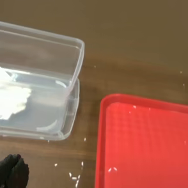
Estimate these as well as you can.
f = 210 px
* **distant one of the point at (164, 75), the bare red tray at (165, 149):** The point at (164, 75)
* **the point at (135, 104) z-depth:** 45.3 centimeters
